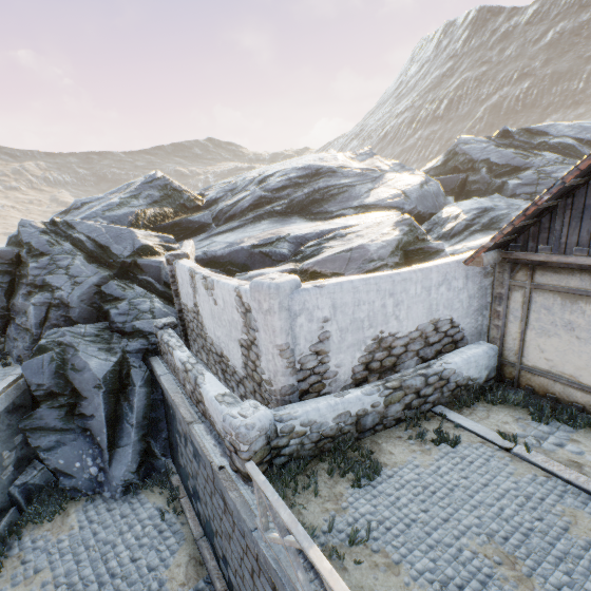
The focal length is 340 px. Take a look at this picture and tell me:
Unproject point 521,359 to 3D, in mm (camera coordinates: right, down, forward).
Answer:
(4718, 1351, 7139)

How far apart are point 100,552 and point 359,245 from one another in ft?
35.0

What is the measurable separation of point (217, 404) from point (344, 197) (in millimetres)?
15760

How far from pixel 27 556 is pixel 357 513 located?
8.84 metres

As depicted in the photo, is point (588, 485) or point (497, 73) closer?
point (588, 485)

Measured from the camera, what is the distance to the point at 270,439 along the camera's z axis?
5572 millimetres

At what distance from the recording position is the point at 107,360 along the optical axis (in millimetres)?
10358

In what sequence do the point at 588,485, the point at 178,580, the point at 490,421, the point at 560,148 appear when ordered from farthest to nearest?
the point at 560,148 → the point at 178,580 → the point at 490,421 → the point at 588,485

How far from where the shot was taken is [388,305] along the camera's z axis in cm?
662

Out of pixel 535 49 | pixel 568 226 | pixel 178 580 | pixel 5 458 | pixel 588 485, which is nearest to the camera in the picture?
pixel 588 485

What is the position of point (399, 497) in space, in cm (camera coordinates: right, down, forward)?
(160, 312, 511)

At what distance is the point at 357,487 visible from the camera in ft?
17.5

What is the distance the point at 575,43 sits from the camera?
74.8 m

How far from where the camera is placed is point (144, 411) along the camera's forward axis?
10.4m

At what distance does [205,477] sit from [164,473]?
145 inches

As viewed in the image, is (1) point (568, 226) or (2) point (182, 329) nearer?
(1) point (568, 226)

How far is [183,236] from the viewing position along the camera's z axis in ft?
61.6

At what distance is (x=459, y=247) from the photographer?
49.5ft

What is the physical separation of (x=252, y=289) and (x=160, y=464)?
7.77 metres

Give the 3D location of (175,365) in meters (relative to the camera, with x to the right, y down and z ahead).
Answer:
(-3.26, 1.92, 8.99)

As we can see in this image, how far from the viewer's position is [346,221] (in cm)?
1610

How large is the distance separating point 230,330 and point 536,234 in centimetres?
616

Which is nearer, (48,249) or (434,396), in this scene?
(434,396)
